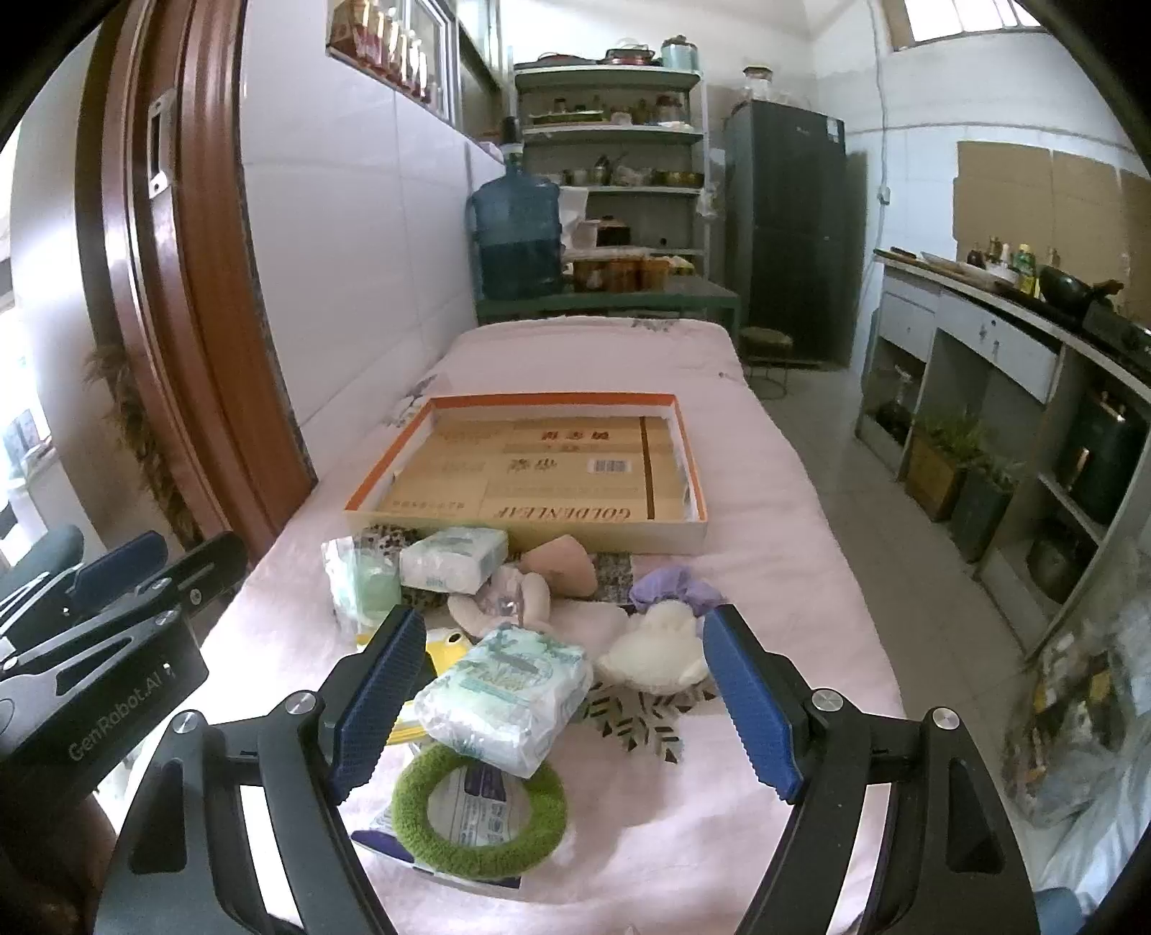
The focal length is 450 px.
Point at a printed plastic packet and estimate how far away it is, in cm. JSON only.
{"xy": [472, 799], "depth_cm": 15.9}
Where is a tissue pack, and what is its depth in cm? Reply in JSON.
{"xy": [508, 695], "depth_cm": 17.2}
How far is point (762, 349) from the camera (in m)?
1.89
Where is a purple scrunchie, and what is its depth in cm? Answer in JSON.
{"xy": [677, 587], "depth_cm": 26.8}
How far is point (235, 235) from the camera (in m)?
0.27
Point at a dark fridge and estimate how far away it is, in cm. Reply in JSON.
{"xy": [788, 231], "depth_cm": 179.2}
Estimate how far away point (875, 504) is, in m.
1.19
